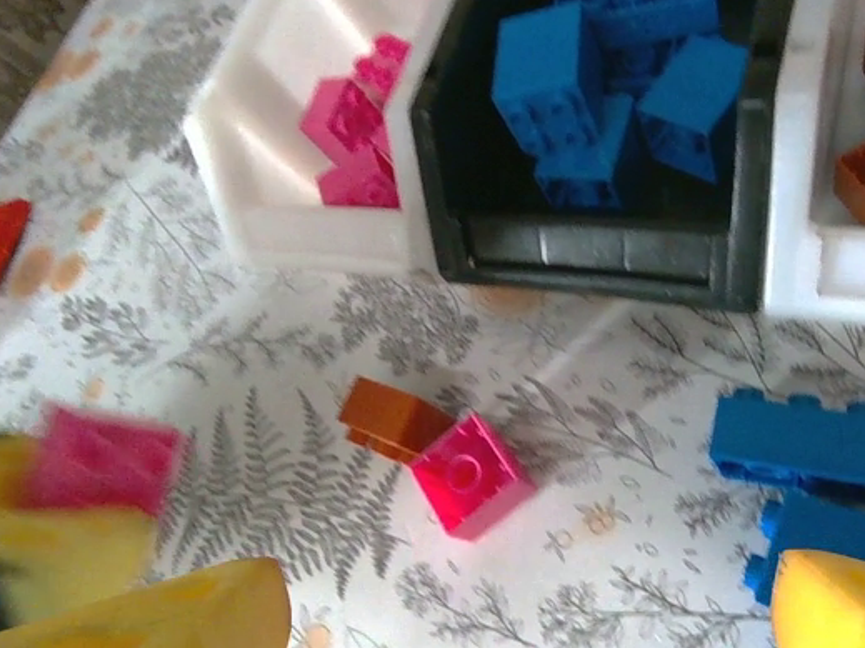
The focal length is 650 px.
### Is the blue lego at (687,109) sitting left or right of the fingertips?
Right.

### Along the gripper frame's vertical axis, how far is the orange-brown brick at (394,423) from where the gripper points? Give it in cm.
Down 5.5 cm.

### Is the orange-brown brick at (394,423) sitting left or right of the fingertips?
Left.

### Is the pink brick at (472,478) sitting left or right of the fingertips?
Left.

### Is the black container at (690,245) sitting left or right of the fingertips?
Right.

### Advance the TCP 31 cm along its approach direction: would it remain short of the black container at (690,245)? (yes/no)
No.

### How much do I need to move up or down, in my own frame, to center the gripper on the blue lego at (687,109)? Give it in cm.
Up 4.8 cm.

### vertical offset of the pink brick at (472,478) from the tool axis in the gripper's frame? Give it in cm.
Down 6.8 cm.

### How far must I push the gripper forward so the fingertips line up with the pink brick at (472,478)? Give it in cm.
11.6 cm.

